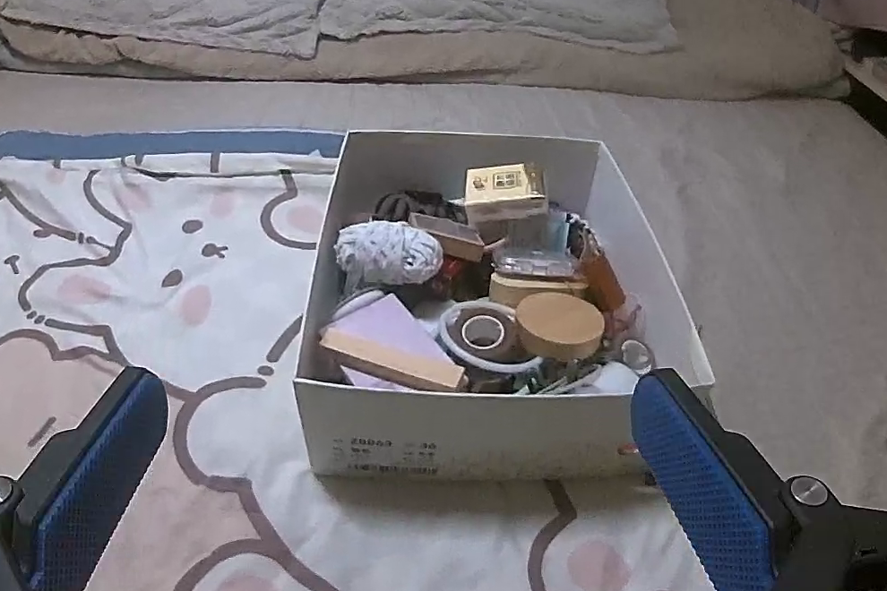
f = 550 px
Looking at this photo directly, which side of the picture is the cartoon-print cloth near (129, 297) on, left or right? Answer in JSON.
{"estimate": "left"}
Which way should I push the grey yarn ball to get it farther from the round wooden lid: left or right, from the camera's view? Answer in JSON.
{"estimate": "left"}
